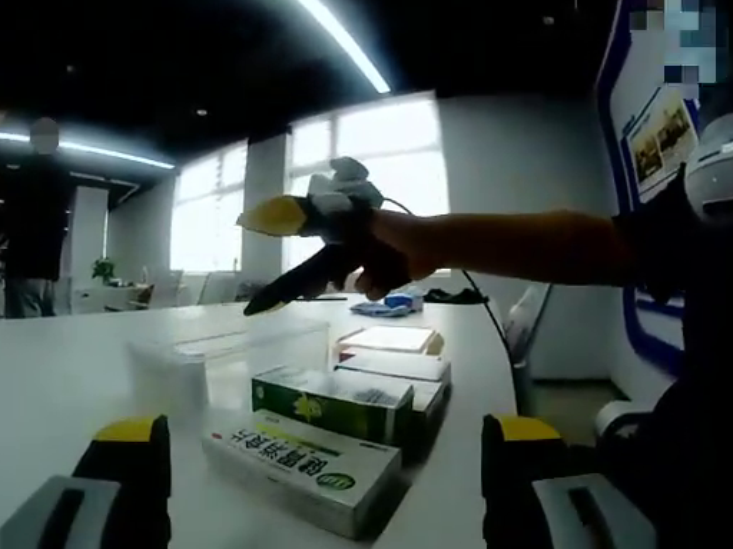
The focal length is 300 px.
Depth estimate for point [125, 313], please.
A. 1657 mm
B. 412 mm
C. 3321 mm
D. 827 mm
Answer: D
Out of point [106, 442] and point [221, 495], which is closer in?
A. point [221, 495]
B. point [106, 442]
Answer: B
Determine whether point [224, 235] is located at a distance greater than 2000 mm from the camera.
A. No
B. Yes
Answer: B
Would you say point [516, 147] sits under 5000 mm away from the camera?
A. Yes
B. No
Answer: A
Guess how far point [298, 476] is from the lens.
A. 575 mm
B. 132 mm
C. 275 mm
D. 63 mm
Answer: B
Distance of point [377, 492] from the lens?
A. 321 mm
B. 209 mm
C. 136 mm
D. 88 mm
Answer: C
